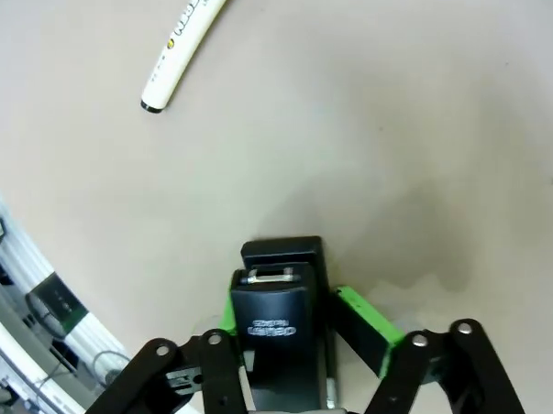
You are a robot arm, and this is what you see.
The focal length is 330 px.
Q1. Find the difference in distance from the camera, pixel <55, 269> versus pixel <343, 158>. Answer in millimeters. Return JSON.
A1. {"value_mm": 91}

Q2. Which is nearest the camera out of pixel <16, 305> and pixel <281, 308>? Return JSON.
A2. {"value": "pixel <281, 308>"}

Q3. please estimate depth for pixel <320, 65>
Answer in millimeters. Return JSON.
A3. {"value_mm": 99}

Q4. Tell me the distance from the viewpoint to pixel <133, 385>. Answer in millimeters. Return JSON.
A4. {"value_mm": 82}

Q5. Range to pixel <172, 365> (millimeters)? Return JSON.
A5. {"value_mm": 92}

